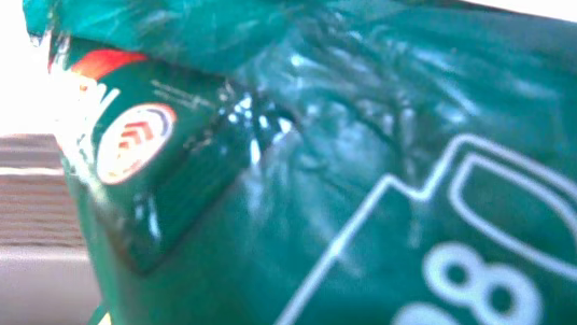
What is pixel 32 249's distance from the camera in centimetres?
57.7

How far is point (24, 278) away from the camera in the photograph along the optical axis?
1.807 feet

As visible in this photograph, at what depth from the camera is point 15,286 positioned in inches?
21.28

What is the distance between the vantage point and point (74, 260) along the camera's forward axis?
0.56 metres

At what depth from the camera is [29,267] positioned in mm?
559

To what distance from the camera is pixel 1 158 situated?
1.966 ft

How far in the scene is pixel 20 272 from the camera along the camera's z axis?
55.5 cm
